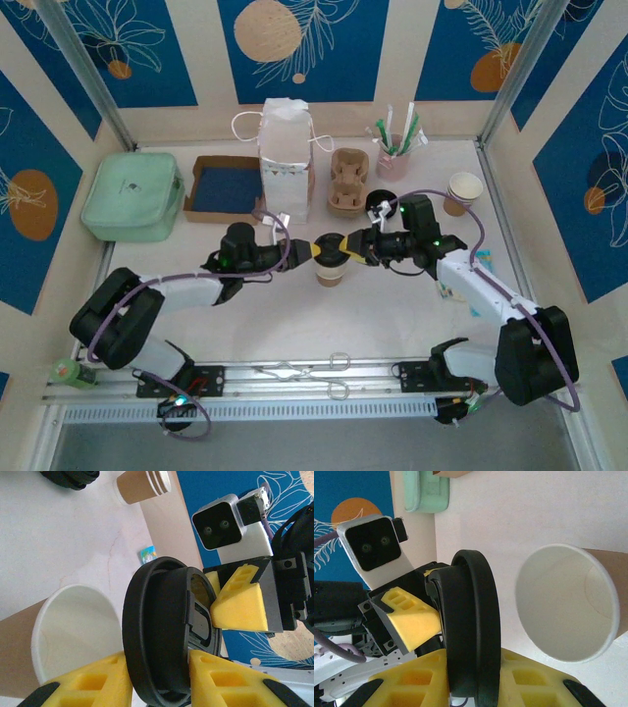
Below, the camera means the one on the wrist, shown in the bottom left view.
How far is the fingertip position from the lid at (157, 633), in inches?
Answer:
around 0.7 in
